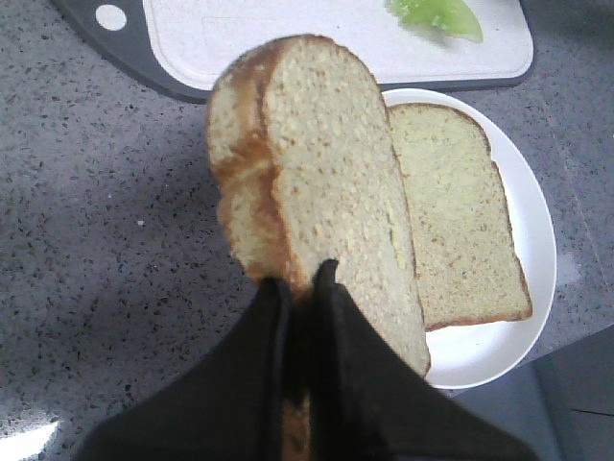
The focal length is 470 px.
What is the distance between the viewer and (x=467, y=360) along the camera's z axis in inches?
11.04

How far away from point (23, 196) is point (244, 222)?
0.16 meters

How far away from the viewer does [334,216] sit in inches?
5.18

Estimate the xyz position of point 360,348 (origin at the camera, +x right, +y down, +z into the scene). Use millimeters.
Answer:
(9, 25, 85)

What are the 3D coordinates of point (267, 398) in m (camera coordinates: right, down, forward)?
(-0.006, 0.027, 0.069)

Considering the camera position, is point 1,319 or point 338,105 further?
point 1,319

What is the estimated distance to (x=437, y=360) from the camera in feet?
0.90

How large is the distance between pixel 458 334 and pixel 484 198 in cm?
8.8

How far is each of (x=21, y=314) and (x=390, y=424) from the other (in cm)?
20.4

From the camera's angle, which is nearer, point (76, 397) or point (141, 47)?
point (76, 397)

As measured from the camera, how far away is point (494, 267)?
29.5cm

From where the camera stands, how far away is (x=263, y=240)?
0.377 ft

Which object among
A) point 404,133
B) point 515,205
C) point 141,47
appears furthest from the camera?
point 515,205

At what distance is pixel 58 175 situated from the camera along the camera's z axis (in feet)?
0.76

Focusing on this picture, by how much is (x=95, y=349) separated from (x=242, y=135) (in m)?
0.15

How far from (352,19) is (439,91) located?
81mm

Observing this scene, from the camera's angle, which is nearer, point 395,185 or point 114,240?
point 395,185

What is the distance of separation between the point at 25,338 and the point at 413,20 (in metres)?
0.30

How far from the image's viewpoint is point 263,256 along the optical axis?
0.379 feet

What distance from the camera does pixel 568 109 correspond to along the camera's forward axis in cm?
39.4

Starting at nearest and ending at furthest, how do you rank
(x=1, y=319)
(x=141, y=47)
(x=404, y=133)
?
(x=1, y=319)
(x=141, y=47)
(x=404, y=133)

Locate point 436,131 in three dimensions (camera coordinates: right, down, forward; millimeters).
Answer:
(83, -50, 304)

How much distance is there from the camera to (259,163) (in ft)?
0.38
